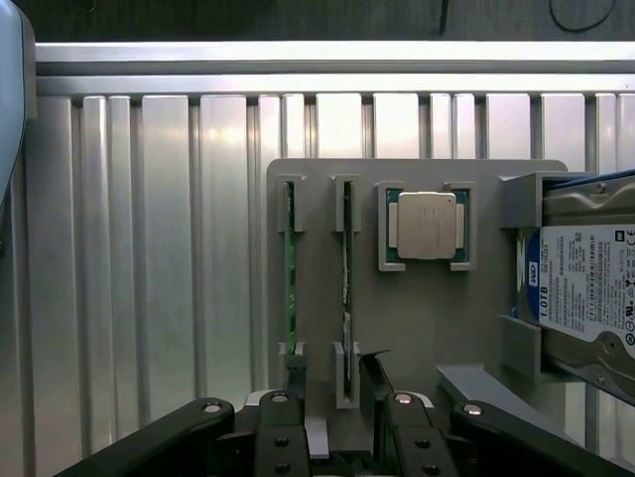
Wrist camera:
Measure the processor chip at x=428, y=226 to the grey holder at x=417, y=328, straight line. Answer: ~0.071 m.
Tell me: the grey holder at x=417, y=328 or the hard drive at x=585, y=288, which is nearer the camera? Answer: The hard drive.
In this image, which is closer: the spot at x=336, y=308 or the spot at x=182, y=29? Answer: The spot at x=336, y=308.
